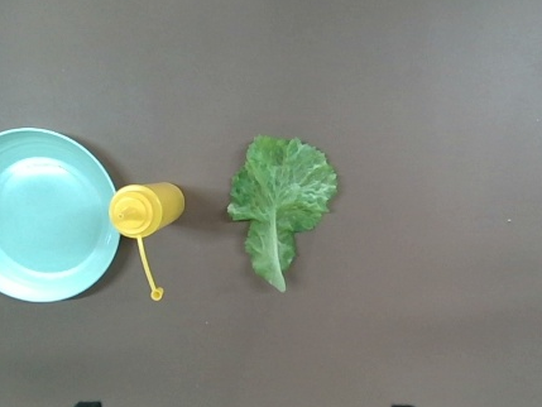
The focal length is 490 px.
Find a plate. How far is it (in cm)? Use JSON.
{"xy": [32, 229], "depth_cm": 57.4}
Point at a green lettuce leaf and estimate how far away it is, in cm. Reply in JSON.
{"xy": [284, 186], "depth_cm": 55.1}
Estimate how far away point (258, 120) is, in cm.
56.1
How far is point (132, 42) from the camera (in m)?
0.547
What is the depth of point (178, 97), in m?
0.556
